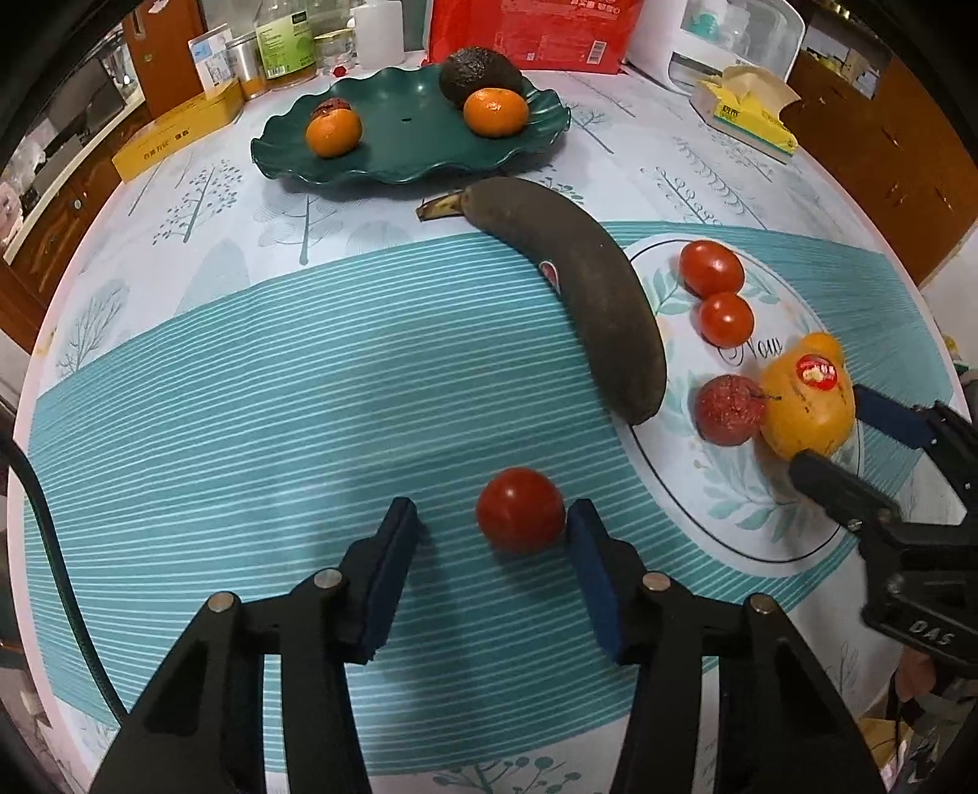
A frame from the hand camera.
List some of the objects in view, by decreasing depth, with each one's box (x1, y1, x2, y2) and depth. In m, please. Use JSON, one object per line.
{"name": "green scalloped plate", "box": [251, 65, 570, 185], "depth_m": 0.217}
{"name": "red cherry tomato", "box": [679, 240, 745, 298], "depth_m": 0.154}
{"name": "red cherry tomato", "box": [699, 293, 754, 349], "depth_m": 0.147}
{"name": "dark brown banana", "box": [417, 177, 667, 424], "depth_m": 0.132}
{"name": "red cherry tomato", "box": [476, 468, 565, 553], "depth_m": 0.106}

